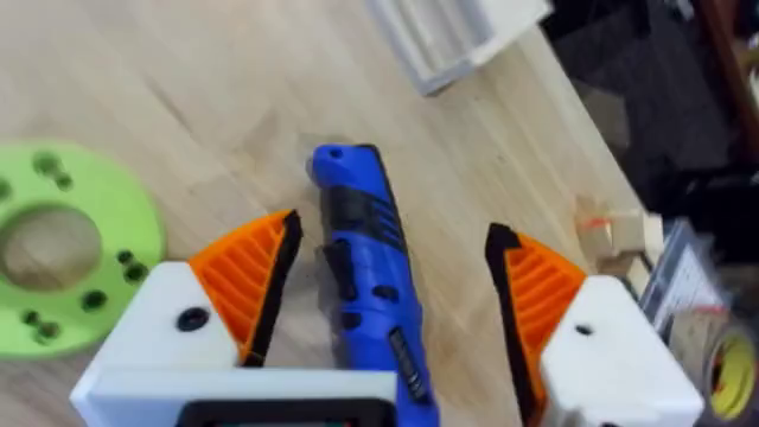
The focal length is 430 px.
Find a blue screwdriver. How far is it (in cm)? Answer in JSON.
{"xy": [357, 196], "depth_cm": 24.5}
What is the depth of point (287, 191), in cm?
25.8
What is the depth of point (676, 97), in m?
2.48
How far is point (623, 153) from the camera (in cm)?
198.7
